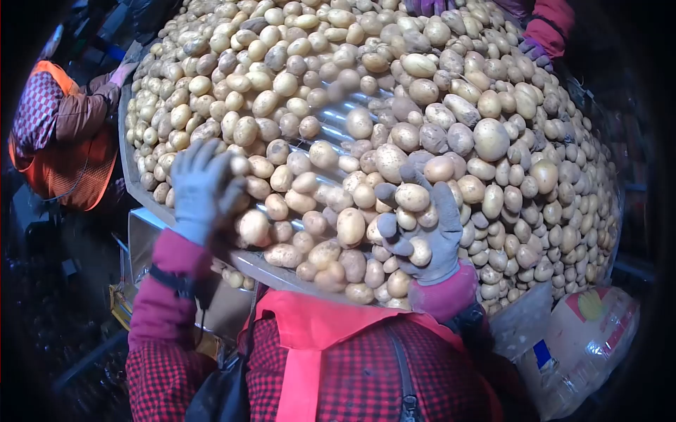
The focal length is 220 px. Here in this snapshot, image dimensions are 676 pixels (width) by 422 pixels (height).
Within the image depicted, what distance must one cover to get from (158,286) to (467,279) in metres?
0.408

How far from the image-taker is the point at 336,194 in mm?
333

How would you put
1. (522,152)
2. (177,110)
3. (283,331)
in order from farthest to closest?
(177,110), (522,152), (283,331)

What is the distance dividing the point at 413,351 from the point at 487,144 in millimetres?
251

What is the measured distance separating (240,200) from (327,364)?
11.23 inches

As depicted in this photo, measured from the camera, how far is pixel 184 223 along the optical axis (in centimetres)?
26.7

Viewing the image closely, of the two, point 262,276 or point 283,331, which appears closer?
point 283,331

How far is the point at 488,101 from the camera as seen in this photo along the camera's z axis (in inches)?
8.01

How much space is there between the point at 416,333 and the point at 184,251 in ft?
1.039

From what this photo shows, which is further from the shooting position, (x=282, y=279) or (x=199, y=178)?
(x=282, y=279)

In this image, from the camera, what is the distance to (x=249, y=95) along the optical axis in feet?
1.059

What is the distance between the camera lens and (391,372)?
0.433 feet

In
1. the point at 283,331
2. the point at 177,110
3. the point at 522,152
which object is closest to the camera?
the point at 283,331

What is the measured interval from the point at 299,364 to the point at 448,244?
196 mm

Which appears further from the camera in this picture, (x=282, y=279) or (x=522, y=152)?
(x=282, y=279)

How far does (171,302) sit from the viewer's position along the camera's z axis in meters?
0.212

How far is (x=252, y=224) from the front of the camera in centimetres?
31.4

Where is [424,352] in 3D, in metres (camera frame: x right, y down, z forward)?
(0.088, 0.132, 0.162)

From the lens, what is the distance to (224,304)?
0.571 metres

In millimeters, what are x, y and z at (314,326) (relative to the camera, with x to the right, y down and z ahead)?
(-17, 110, 190)

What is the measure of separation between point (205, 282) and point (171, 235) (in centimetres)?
9.3

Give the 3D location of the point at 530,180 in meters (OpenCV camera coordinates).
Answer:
(0.274, -0.046, 0.202)

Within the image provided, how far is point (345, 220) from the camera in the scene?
0.320m
